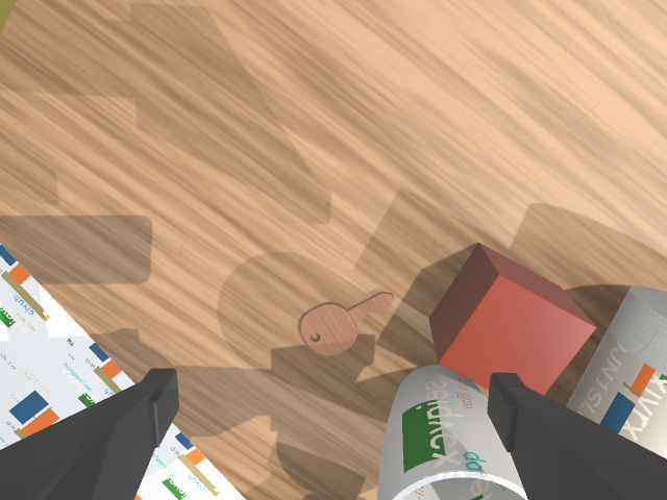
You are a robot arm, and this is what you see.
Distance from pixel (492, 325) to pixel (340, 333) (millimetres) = 64
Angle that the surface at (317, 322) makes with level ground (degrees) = 0
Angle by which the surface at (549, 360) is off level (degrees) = 0
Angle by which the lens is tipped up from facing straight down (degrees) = 18
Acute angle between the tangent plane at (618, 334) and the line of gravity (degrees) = 2
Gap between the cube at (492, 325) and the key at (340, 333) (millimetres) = 16
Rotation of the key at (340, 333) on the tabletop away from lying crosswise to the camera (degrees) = 31
